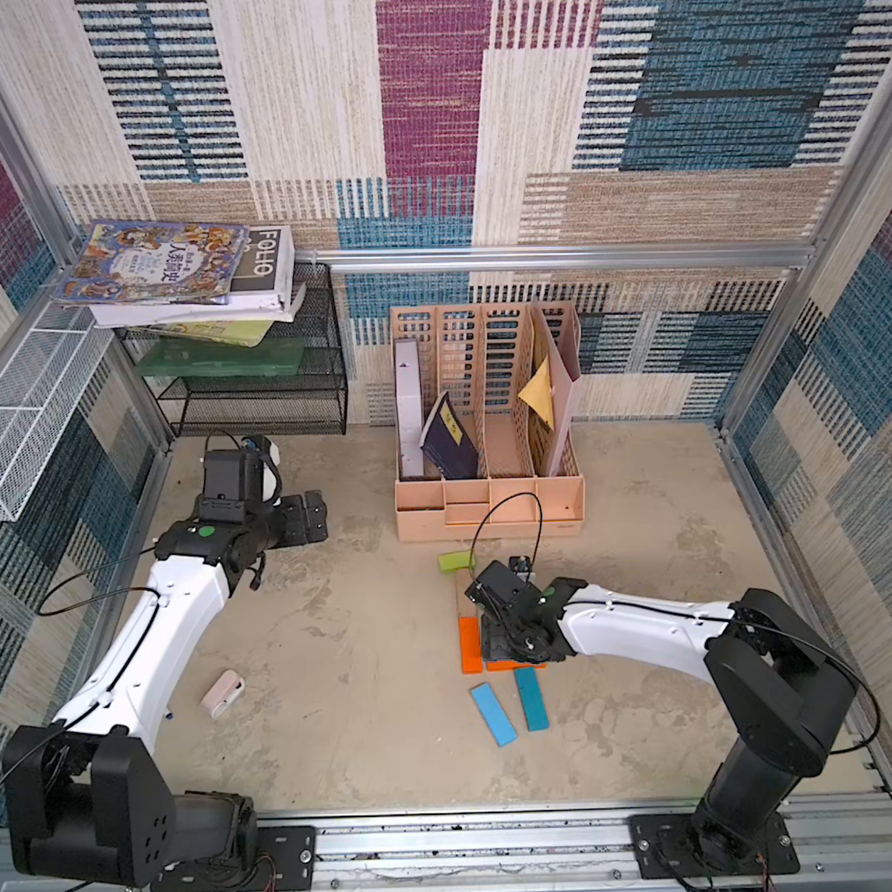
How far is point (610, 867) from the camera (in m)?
0.747
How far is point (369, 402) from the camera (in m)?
1.217
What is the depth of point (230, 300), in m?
0.805
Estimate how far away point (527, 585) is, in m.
0.737
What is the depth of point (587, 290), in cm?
104.1
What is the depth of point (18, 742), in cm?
41.0
